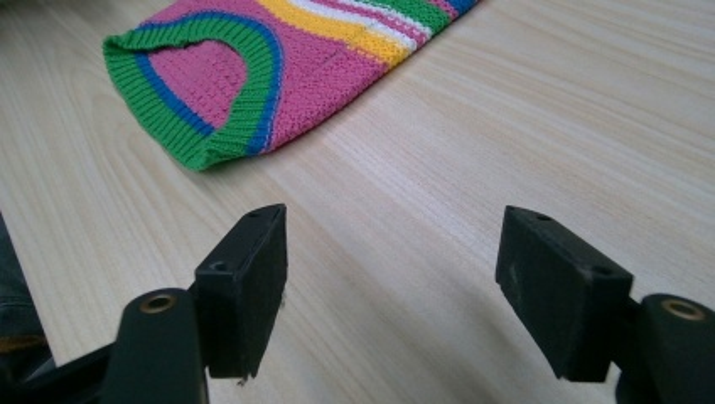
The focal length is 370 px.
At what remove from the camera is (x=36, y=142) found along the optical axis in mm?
206

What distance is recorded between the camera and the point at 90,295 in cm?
14.8

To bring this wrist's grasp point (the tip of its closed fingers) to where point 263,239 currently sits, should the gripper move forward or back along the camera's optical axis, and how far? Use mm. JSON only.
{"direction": "back", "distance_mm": 34}

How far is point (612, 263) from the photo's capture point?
0.218 feet

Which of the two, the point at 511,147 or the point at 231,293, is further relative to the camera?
the point at 511,147

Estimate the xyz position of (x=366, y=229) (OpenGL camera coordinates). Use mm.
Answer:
(4, -11, -139)

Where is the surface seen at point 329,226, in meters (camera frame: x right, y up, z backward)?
(-0.011, -0.010, -0.142)

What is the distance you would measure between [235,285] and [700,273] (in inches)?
5.20

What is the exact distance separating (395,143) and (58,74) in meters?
0.236

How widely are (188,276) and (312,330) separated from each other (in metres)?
0.056

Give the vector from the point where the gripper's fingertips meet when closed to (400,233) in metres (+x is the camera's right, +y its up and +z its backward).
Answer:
(0.007, -0.005, -0.023)

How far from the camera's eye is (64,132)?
206mm

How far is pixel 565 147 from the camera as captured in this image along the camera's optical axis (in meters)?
0.139

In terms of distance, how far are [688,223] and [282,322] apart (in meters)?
0.137

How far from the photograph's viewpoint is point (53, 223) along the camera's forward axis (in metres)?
0.173

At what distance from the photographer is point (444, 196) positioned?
0.139 metres

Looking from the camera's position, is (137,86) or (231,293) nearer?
(231,293)

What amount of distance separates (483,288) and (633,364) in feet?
0.194

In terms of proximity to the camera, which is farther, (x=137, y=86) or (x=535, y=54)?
(x=137, y=86)

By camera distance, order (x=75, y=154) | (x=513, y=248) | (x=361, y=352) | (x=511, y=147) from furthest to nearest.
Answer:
(x=75, y=154), (x=511, y=147), (x=361, y=352), (x=513, y=248)

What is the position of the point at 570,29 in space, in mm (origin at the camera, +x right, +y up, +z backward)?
(100, 81, -170)

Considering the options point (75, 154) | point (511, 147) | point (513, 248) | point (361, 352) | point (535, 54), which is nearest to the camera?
point (513, 248)

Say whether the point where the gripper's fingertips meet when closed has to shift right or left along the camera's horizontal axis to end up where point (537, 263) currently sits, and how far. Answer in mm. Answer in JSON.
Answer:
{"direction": "right", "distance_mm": 30}

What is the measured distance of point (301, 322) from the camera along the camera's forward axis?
12.6cm

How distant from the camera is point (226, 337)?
0.067m

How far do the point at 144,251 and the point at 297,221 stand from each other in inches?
2.67

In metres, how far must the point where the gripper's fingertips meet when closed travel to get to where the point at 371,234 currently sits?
0.026
